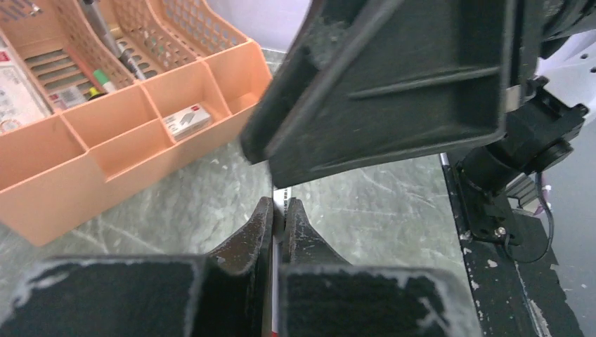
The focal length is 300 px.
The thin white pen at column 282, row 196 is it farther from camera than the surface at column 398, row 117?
yep
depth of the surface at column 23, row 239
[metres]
0.299 m
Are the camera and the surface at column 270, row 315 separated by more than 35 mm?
yep
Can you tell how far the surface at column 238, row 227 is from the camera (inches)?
13.5 in
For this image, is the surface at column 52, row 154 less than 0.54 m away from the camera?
yep
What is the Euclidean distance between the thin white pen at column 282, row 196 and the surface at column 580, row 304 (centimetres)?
41.3 cm
